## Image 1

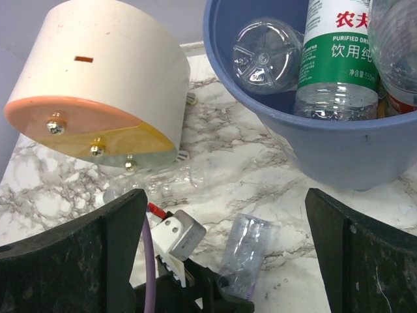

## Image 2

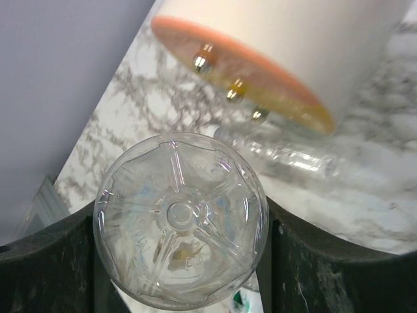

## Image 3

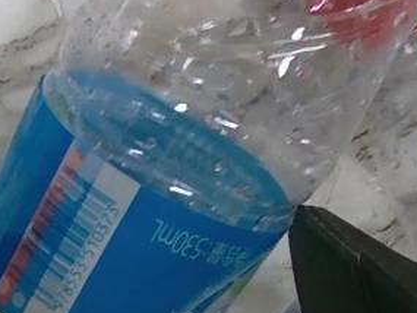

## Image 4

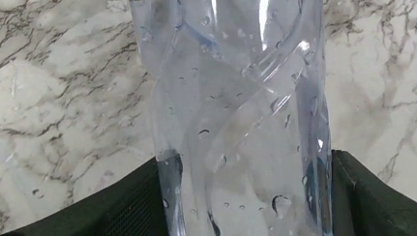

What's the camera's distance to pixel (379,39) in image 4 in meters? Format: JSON {"value_m": 0.302}
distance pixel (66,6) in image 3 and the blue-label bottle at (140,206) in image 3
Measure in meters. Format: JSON {"value_m": 0.084}
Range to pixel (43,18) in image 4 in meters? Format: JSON {"value_m": 0.247}
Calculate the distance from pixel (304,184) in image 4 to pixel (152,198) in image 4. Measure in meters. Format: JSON {"value_m": 0.050}
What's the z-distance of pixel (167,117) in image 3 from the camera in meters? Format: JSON {"value_m": 0.115}
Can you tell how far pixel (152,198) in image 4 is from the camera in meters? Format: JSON {"value_m": 0.118}
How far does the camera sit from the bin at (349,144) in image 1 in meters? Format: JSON {"value_m": 0.188}
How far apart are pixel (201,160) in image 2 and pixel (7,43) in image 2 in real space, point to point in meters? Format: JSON {"value_m": 0.658}
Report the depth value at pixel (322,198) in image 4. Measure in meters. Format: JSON {"value_m": 0.139}
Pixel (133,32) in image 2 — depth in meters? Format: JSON {"value_m": 0.737}
